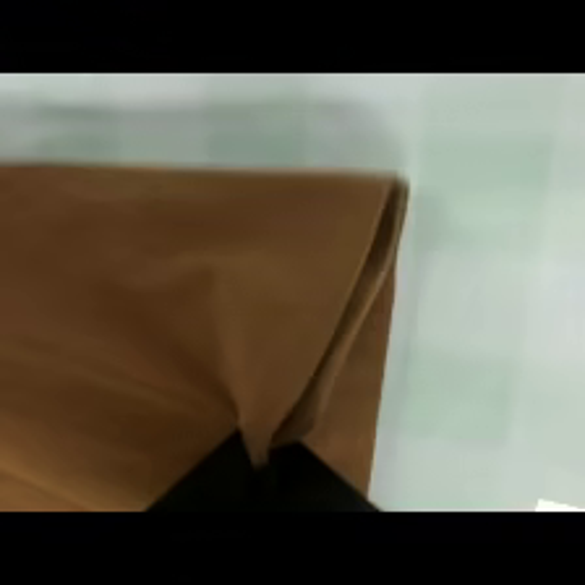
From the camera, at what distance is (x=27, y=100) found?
0.837ft

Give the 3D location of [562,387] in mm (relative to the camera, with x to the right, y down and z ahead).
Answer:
(114, 23, 222)

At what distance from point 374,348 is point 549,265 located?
0.07 meters

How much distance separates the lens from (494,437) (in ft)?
0.79

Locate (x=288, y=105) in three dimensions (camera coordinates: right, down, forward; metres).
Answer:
(0.013, -0.080, 0.217)

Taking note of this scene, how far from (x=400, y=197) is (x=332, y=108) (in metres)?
0.04

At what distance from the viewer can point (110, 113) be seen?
0.796ft

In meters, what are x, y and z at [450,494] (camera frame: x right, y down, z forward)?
(0.084, 0.073, 0.257)

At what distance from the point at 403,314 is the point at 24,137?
17.8 centimetres

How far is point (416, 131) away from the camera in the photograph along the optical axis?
0.20 meters

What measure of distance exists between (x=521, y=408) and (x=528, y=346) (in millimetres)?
27

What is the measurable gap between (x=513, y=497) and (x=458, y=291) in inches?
3.66

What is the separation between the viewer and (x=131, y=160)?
0.25 meters

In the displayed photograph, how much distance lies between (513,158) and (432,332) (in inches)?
2.72

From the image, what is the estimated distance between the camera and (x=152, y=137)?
0.790 ft

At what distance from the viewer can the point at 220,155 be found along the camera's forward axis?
23.5 cm

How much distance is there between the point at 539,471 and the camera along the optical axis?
0.783 feet

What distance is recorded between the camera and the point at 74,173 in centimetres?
25.2
